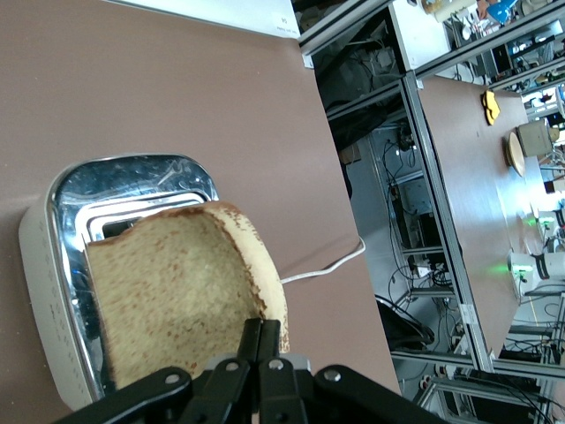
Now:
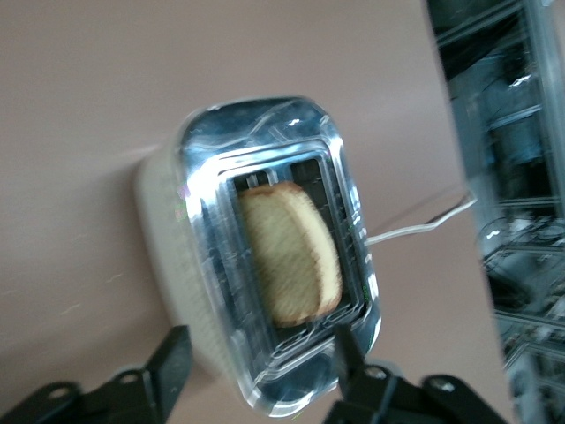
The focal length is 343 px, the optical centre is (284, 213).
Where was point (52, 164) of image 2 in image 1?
out of view
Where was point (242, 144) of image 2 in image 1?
[115, 195]
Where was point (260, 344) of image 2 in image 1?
hidden
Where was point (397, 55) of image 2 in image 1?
[291, 122]
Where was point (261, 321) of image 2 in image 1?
hidden
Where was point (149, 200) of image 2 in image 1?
[26, 248]
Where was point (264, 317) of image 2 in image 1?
hidden
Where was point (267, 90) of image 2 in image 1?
[166, 147]
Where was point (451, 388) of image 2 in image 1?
on the gripper
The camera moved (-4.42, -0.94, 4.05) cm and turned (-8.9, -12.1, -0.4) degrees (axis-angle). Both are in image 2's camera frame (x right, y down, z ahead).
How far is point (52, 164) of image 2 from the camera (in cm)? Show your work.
Same point in image 1: out of view, so can't triangulate
Estimated depth ≈ 33.5 cm
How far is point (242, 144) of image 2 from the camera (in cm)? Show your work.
Same point in image 1: (115, 195)
Lens distortion: small
With the camera's turn undone = (115, 195) rotated by (8.9, 12.1, 0.4) degrees = (196, 143)
Disparity in x = 196 - 242 = -46 px
Pixels from centre = 196 - 284 = -88 px
Depth = (focal length · move right - pixels from centre · move ahead) / disparity = (343 · (-4.42) - (-88) · 4.05) / (-46) = (-1516.06 - (-356.4)) / (-46) = -1159.66 / (-46) = 25.2 cm
